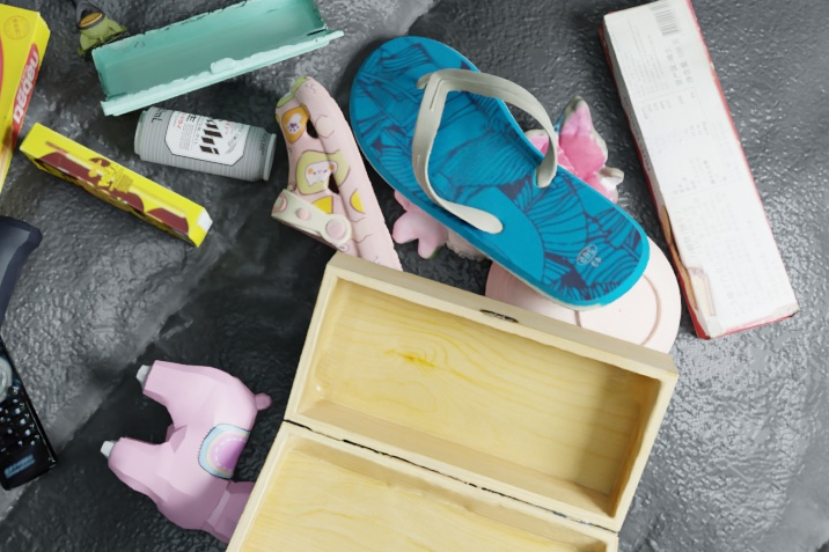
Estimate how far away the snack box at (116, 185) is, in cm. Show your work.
Edge pixels: (23, 138), (209, 231)
Real size: about 16.2 cm
Apparent size = sqrt((209 - 23)^2 + (231 - 138)^2) = 208 px
Focal length: about 1060 px
Distance from the camera = focal length * real size / apparent size = 1060 * 16.2 / 208 = 82.6 cm
